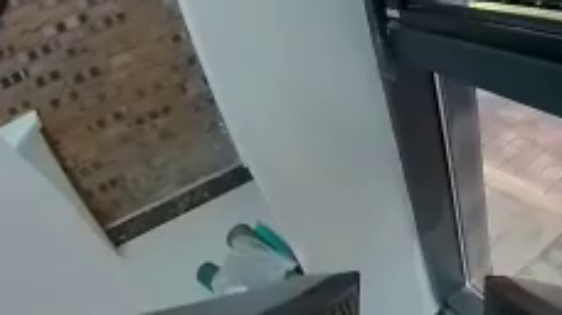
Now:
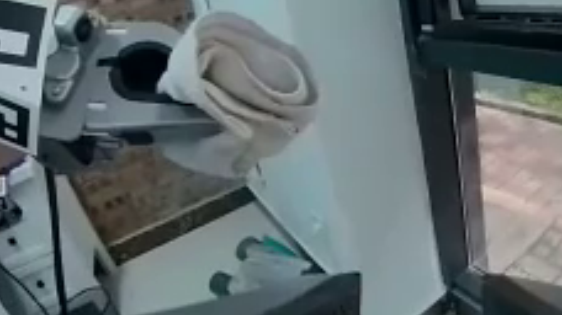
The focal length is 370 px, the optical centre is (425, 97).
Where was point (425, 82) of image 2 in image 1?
[398, 86]
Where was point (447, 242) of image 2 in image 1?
[438, 257]
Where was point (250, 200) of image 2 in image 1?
[247, 179]
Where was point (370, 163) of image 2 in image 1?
[331, 185]
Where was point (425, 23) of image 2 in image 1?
[391, 8]
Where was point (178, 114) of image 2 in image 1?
moved
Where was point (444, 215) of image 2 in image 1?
[434, 229]
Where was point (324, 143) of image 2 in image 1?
[263, 168]
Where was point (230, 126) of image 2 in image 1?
moved
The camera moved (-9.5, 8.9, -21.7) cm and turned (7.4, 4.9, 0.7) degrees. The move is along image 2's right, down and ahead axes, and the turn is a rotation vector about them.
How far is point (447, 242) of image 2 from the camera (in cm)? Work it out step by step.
Same point in image 1: (438, 257)
Lens distortion: too large to triangulate
Estimated depth: about 100.8 cm
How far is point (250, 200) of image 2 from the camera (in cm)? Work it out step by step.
Same point in image 1: (247, 179)
Lens distortion: too large to triangulate
Estimated depth: about 177.6 cm
